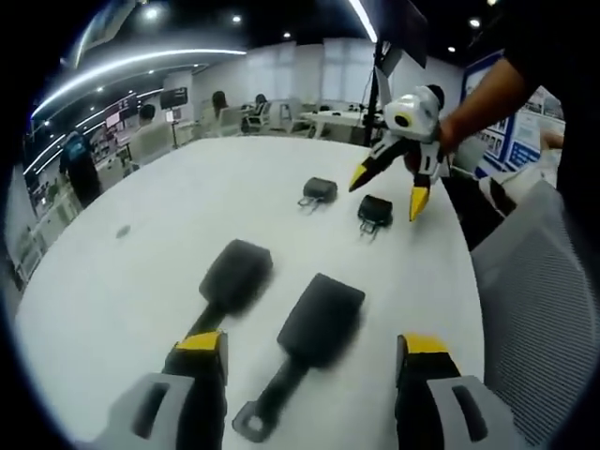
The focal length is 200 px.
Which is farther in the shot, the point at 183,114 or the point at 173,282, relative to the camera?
the point at 183,114

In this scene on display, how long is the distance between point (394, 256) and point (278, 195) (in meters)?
0.23

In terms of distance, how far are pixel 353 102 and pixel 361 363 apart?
5.05 meters

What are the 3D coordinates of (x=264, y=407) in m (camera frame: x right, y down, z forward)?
(-0.035, 0.131, 0.113)

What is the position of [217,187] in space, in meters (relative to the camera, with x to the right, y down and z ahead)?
(-0.198, -0.114, 0.385)

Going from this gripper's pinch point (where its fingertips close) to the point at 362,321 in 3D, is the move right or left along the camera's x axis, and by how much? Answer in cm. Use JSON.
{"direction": "right", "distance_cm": 4.8}

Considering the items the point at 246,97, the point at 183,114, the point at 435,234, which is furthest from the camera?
the point at 246,97

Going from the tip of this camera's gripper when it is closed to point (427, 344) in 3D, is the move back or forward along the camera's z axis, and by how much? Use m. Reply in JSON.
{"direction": "back", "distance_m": 0.035}

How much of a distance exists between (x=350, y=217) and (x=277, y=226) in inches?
4.45

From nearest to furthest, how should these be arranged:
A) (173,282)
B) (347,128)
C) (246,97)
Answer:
(173,282) < (347,128) < (246,97)

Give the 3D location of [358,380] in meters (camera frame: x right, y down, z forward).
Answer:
(0.042, 0.116, 0.133)

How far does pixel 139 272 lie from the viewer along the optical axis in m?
0.20

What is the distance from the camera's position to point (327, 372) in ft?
0.46

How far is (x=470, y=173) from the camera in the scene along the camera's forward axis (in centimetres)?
119.9

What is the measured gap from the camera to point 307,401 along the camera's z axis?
11.9 cm

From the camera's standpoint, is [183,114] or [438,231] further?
[183,114]

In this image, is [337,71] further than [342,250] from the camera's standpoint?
Yes

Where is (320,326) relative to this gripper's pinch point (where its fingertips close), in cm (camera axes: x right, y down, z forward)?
(0.6, 1.0, 3.3)

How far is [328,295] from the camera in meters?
0.17

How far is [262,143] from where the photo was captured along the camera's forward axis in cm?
66.5

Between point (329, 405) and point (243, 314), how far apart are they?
0.12 m

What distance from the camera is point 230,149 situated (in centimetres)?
63.3

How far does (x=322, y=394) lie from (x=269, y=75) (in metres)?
5.81

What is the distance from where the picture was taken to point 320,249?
0.25 meters

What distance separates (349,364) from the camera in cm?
14.4

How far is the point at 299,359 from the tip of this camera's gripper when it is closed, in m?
0.05

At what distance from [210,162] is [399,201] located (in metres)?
0.54
